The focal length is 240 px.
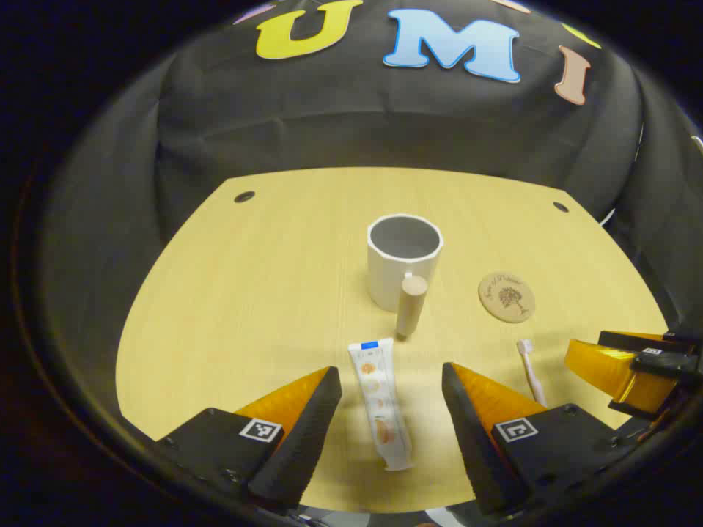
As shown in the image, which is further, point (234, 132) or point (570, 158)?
point (234, 132)

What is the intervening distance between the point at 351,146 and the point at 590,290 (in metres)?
0.786

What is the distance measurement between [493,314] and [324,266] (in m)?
0.231

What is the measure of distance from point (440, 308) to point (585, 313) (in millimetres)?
222

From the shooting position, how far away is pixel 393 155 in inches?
27.22

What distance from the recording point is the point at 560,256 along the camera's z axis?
27.4 centimetres

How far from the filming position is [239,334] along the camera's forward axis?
25.0 centimetres

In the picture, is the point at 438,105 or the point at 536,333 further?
the point at 438,105

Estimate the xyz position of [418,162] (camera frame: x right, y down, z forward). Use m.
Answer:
(0.206, -0.382, 0.678)

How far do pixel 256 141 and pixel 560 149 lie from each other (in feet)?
3.481

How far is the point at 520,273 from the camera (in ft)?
0.888

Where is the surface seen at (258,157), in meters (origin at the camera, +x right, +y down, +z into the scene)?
(-0.372, -0.445, 0.751)

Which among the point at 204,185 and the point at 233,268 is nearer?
the point at 233,268

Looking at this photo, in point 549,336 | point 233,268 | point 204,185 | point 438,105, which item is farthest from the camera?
point 204,185

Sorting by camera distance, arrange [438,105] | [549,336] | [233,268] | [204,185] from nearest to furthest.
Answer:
[549,336] → [233,268] → [438,105] → [204,185]

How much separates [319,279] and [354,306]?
6.4 centimetres

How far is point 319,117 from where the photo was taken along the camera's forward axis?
63.8cm

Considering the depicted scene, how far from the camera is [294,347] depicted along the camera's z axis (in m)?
0.235

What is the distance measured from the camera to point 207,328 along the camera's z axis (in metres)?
0.258

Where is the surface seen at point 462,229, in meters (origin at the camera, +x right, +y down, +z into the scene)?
(0.184, -0.065, 0.353)

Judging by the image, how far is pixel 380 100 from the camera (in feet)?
1.860

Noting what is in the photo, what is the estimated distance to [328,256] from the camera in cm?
33.1

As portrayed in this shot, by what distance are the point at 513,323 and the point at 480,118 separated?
2.161ft
